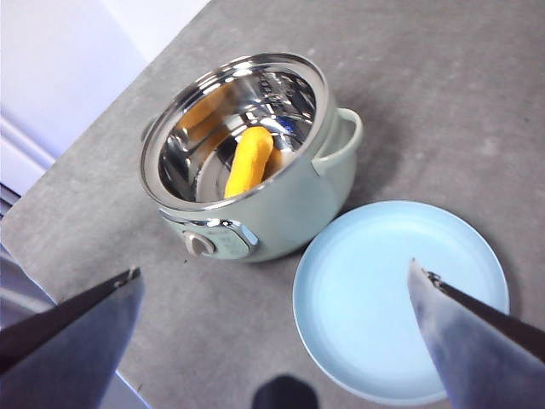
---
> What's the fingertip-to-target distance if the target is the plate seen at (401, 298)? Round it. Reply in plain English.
Looks like 11 inches.
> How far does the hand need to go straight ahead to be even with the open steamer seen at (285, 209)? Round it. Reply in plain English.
10 inches in the pointing direction.
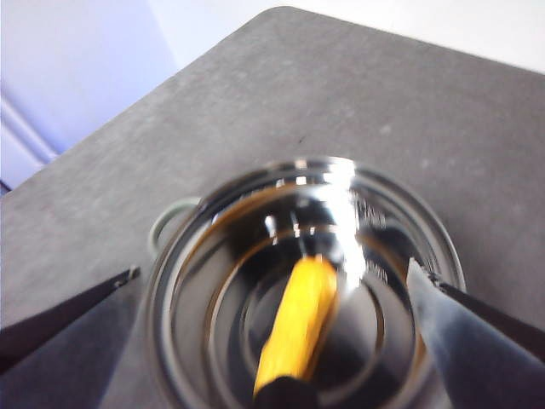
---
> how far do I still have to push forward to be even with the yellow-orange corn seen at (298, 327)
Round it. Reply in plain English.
6 inches ahead.
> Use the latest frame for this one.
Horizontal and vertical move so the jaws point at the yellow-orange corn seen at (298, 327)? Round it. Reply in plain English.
Adjust 1 inch right and 5 inches down.
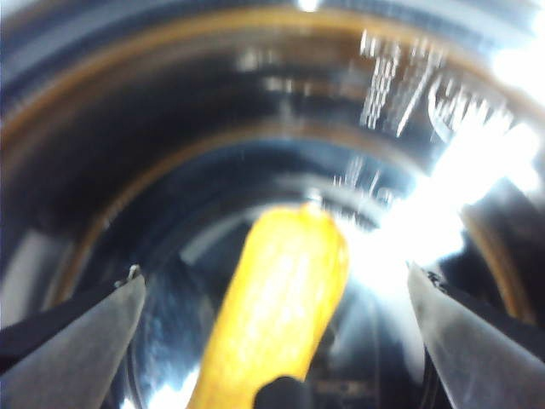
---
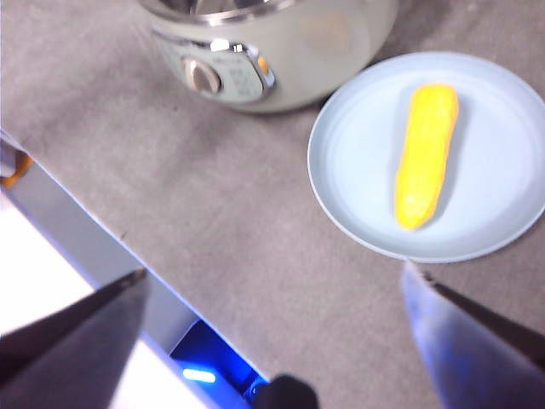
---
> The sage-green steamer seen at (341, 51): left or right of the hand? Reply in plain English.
Right for the sage-green steamer seen at (341, 51).
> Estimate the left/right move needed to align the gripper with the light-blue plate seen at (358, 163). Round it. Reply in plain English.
About 3 inches right.
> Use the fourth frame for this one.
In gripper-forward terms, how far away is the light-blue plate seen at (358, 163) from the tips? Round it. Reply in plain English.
9 inches or so.
